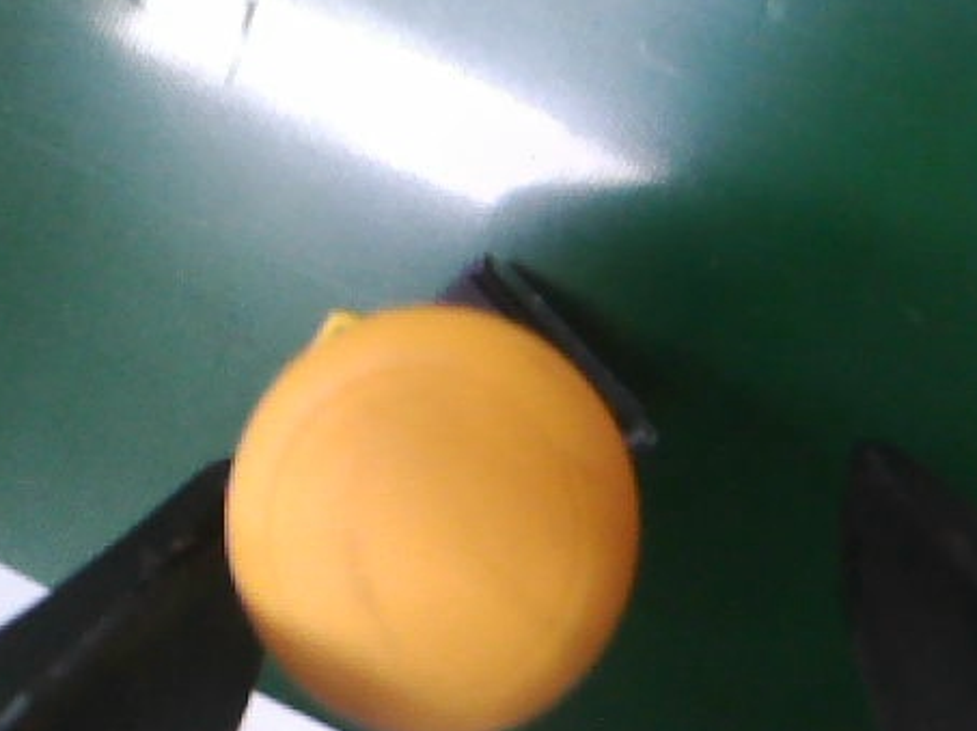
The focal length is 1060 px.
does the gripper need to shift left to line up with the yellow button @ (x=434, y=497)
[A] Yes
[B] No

[A] Yes

